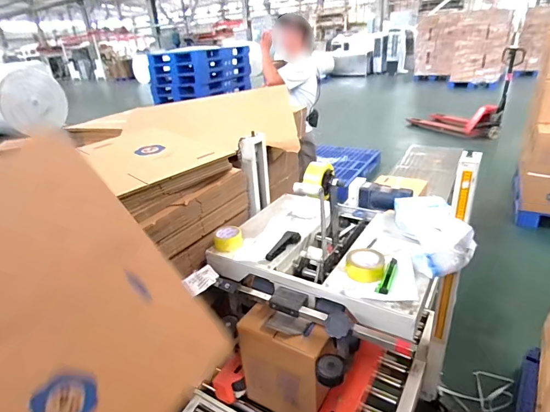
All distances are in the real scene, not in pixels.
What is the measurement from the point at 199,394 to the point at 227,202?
655mm

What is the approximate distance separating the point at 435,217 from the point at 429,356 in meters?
0.529

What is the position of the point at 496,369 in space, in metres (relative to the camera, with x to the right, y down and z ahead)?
(1.138, 0.841, 1.815)

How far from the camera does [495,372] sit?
1788 millimetres

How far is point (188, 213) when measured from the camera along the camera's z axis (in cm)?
111.5

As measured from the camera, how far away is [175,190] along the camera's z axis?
108.1 cm

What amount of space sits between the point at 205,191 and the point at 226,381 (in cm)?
63.2

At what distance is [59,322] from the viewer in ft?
1.979

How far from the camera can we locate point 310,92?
2571 mm

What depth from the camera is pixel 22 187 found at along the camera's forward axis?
0.565 meters

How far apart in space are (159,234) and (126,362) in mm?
419

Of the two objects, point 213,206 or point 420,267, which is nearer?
point 420,267

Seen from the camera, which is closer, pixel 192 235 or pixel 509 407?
pixel 192 235

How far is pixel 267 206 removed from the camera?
149.2 cm

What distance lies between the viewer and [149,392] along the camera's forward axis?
0.680m

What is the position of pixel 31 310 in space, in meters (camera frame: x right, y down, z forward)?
(-0.403, 0.173, 0.585)

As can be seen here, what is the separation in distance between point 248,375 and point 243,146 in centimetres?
80.4

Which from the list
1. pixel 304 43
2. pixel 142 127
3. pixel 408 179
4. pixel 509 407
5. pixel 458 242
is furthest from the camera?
pixel 304 43

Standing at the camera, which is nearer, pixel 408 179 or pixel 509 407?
pixel 509 407

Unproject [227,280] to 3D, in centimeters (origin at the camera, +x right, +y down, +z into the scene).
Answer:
(-15.0, 23.6, 111.4)

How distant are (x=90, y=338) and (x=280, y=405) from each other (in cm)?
71.5

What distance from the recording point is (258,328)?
1.036 meters

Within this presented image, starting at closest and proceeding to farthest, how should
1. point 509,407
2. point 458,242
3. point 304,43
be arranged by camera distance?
point 458,242 < point 509,407 < point 304,43
